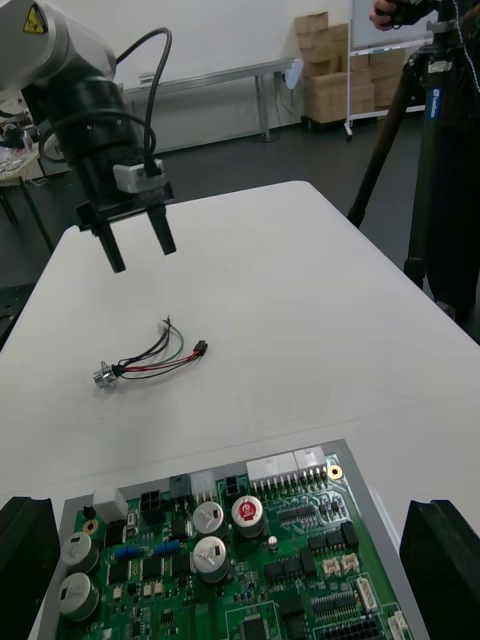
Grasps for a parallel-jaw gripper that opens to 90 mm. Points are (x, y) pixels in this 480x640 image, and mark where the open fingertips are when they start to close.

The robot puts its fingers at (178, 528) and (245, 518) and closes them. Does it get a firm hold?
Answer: No

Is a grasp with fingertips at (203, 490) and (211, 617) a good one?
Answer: Yes

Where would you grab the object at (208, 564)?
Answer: [[196, 489], [234, 615]]

